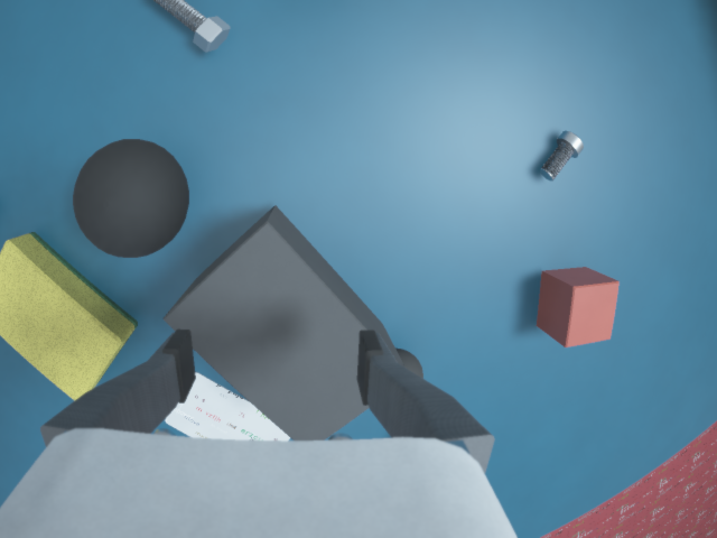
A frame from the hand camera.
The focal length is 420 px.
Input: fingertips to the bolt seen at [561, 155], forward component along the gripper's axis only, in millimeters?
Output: 111 millimeters.
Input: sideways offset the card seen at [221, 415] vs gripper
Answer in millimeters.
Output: Left by 49 millimeters.
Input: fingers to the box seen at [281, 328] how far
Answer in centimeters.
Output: 4.8 centimeters.
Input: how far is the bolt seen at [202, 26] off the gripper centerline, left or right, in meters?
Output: Left by 0.048 meters.
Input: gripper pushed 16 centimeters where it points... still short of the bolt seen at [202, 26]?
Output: No.
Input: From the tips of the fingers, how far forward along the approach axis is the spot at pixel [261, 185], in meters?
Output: 0.122 meters.
